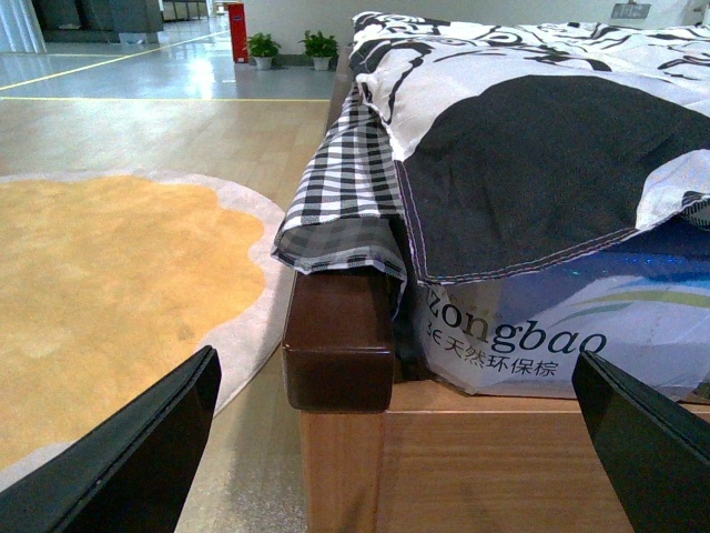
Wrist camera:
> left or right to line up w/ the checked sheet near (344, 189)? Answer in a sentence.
Measured against the claw, the checked sheet near (344, 189) lies left.
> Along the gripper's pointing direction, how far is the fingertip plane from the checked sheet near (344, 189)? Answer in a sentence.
Moving straight along its axis, the tool tip reaches the level of the checked sheet near (344, 189) after 199 mm.
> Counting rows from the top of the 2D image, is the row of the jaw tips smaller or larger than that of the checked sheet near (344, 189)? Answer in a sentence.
The row number is larger for the jaw tips.
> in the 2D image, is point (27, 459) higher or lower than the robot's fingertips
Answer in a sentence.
In the 2D image, point (27, 459) appears lower than the robot's fingertips.
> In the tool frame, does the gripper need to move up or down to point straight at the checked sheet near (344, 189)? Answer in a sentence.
To aim directly at the checked sheet near (344, 189), the end effector must shift, in its own frame, down.
